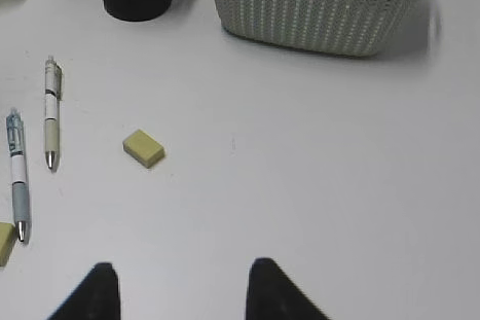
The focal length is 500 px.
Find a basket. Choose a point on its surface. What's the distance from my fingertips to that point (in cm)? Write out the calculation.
Where the fingertips would meet: at (185, 302), depth ≈ 12.1 cm
Basket: at (322, 9), depth ≈ 44.2 cm
Ahead = object depth − fingertip depth = 44.2 − 12.1 = 32.1 cm
Right of the fingertips ≈ 11.6 cm
Down from the fingertips ≈ -18.8 cm
Straight-line distance = √(ahead² + right² + down²) = √(32.1² + 11.6² + (-18.8)²) = 39.0 cm
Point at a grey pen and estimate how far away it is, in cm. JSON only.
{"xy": [15, 127], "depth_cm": 43.9}
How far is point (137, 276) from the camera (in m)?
0.36
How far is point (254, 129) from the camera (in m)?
0.44
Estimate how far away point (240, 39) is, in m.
0.51
